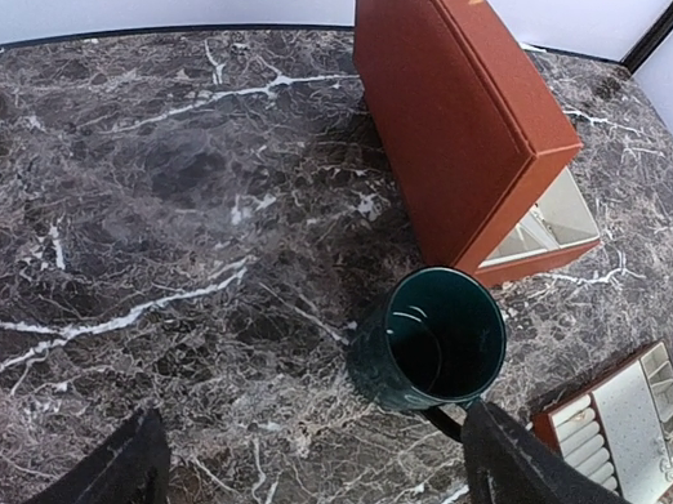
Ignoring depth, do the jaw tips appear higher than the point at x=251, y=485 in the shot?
Yes

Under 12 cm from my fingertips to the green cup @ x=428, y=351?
No

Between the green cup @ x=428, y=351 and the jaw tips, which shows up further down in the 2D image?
The jaw tips

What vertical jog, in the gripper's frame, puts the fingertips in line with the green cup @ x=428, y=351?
15.3 cm down

